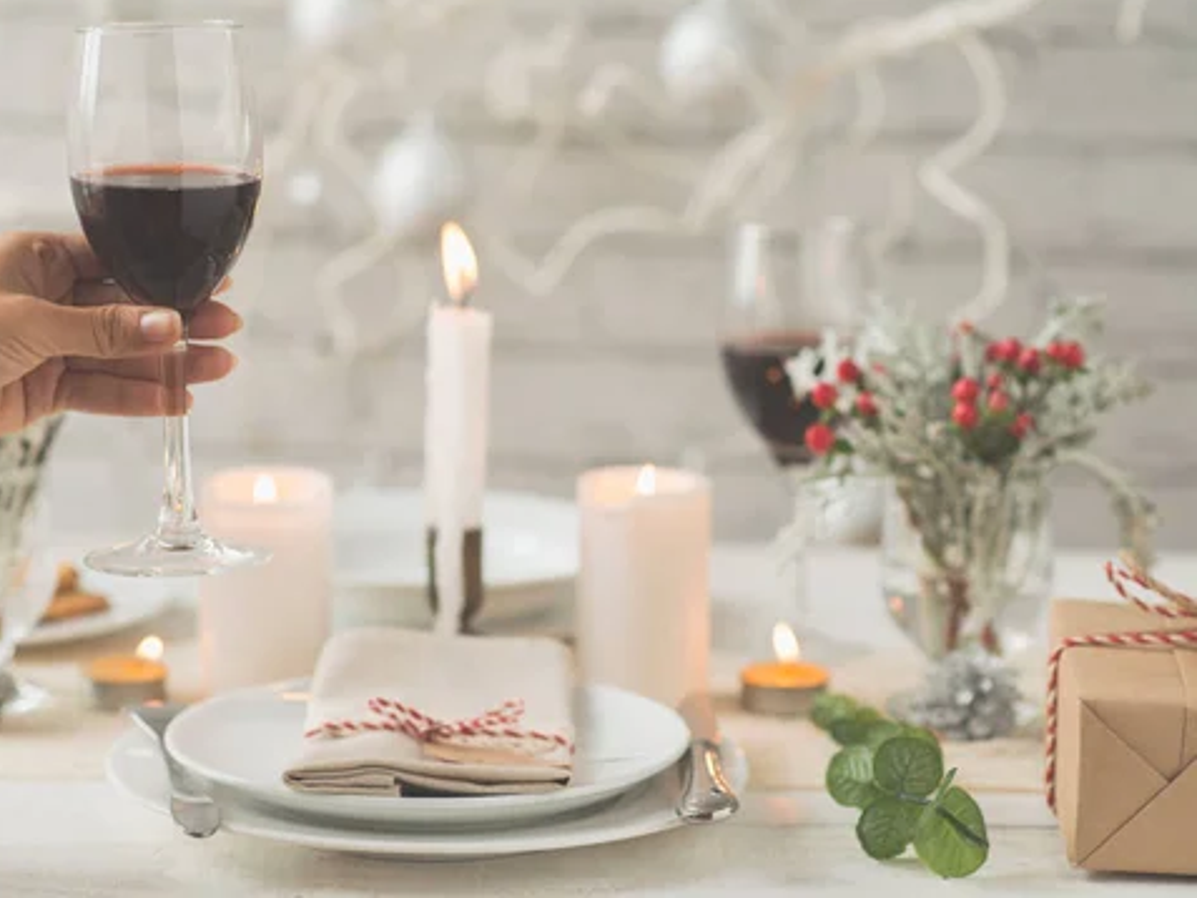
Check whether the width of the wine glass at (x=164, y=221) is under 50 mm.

Nope.

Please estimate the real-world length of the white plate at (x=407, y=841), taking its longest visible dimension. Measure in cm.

Roughly 25.2 cm at its longest.

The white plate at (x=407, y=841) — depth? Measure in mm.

I'd say 1198 mm.

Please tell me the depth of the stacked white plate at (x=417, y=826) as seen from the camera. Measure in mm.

The stacked white plate at (x=417, y=826) sits about 1218 mm away.

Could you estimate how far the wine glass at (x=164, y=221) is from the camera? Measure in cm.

About 125.8 cm.

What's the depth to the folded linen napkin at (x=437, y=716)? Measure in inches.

Estimated at 50.2 in.

